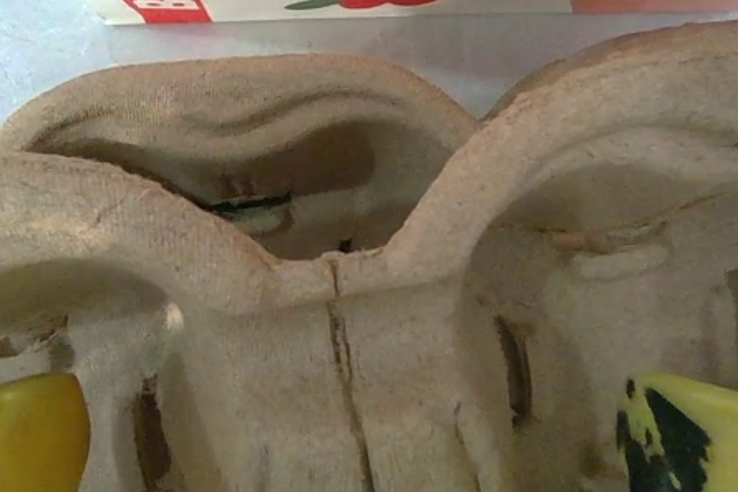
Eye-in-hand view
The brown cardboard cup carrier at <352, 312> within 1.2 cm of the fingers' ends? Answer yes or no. no
